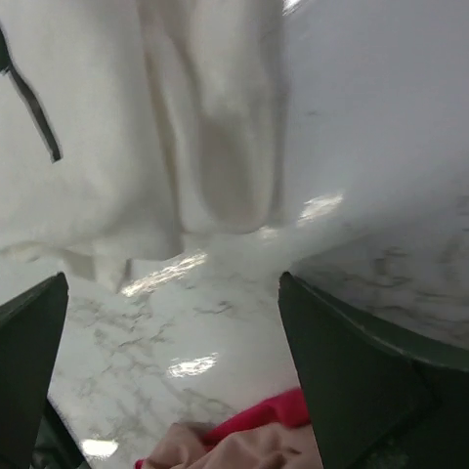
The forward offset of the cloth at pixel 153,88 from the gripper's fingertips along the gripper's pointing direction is 0.050m.
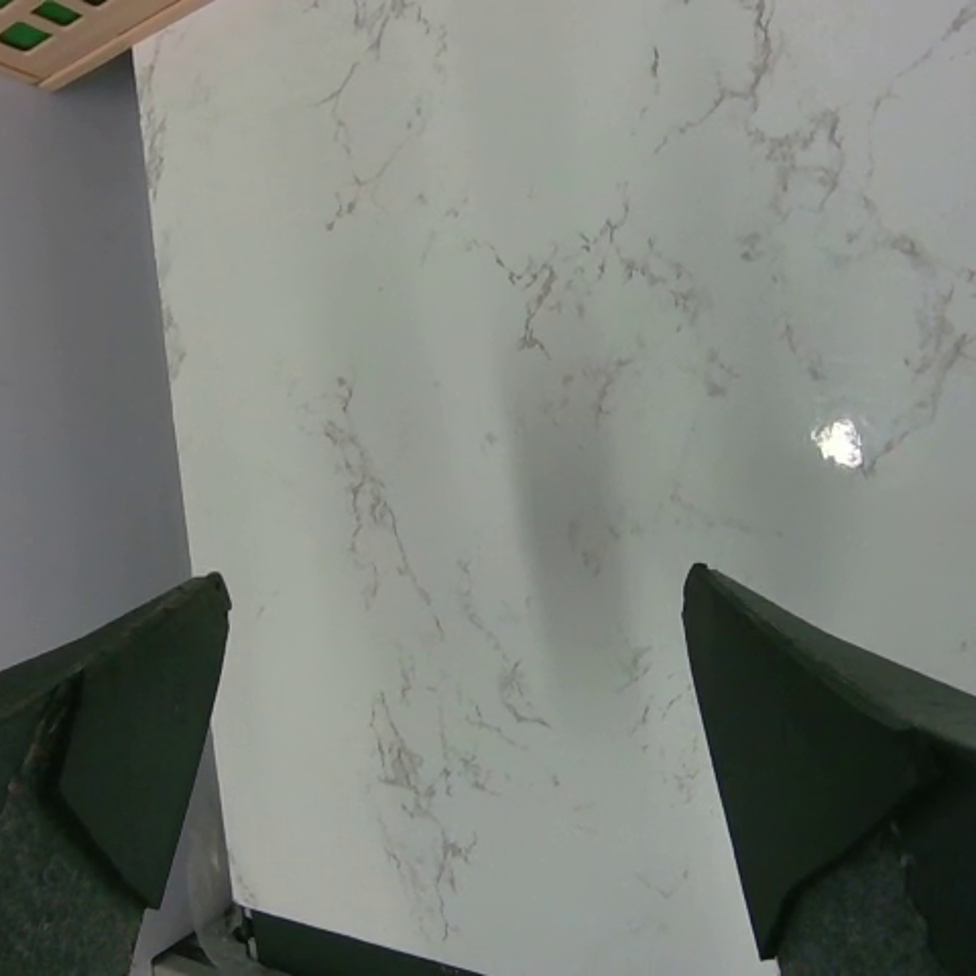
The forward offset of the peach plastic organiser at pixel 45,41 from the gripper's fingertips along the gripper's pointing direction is 0.254m.
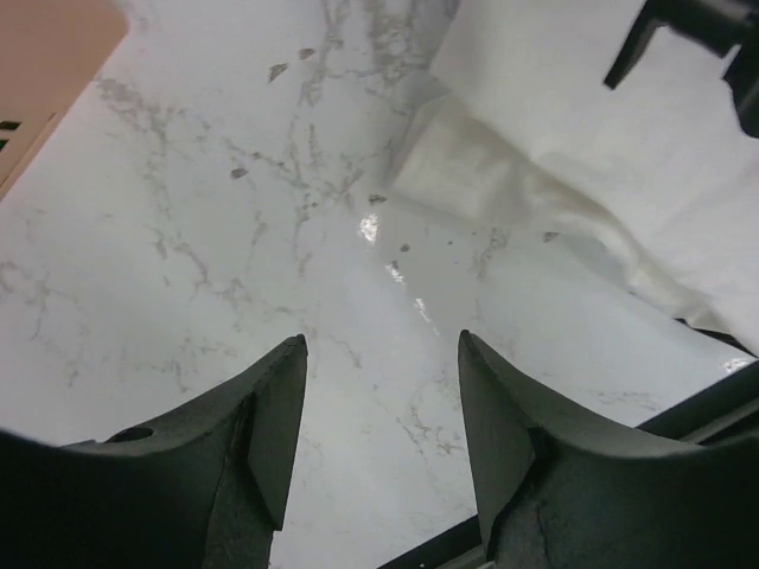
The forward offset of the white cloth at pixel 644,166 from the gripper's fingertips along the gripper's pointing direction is 0.097m.
